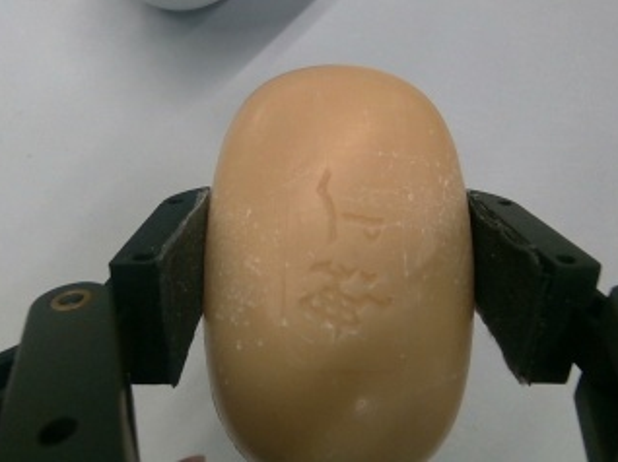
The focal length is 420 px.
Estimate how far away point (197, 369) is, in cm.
16.6
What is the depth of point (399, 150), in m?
0.089
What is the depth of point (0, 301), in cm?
17.1
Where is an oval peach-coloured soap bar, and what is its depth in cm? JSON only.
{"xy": [339, 303], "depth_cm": 7.7}
